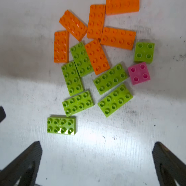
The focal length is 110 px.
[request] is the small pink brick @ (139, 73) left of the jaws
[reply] no
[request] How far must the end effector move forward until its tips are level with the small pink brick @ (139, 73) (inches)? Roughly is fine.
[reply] roughly 5 inches
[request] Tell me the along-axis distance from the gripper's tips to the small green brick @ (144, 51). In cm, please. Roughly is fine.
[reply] roughly 15 centimetres
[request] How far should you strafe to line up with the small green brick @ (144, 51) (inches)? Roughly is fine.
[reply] 4 inches to the right
